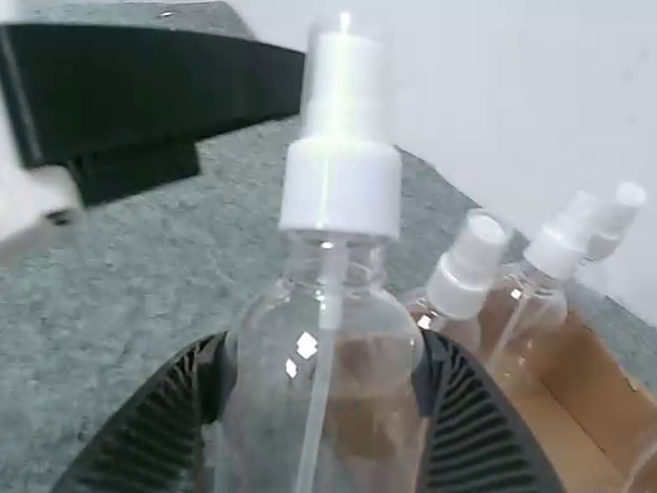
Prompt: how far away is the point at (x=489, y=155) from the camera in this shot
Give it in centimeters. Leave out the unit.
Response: 58.9

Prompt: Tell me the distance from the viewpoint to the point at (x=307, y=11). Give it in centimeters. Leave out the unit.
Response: 70.2

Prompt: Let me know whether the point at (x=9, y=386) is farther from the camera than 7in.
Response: yes

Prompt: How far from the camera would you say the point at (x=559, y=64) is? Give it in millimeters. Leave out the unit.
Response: 511

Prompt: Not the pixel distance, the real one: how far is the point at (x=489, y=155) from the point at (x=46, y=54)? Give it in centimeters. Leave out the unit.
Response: 54.0

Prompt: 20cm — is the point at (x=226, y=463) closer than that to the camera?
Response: yes

